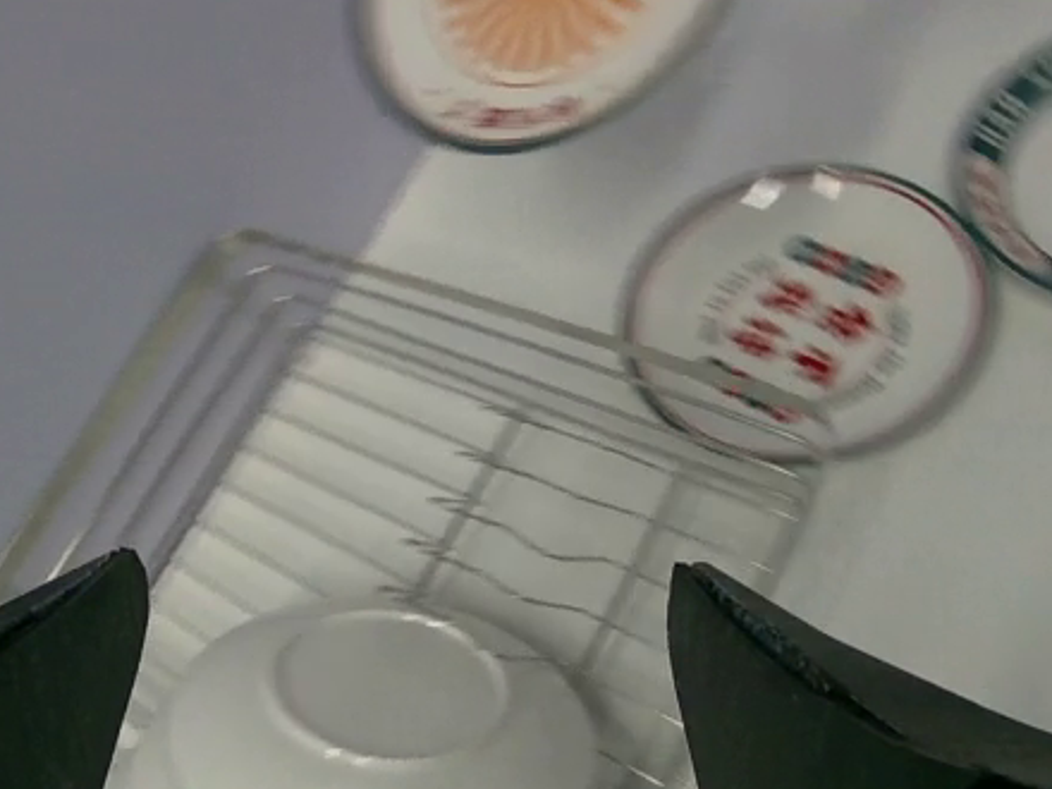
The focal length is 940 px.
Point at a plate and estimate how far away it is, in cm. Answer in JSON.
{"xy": [823, 283], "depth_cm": 55.1}
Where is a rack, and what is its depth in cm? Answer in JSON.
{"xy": [326, 424], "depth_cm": 64.7}
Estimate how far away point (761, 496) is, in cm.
51.4
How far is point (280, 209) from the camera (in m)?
0.626
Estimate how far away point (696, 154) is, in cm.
62.9
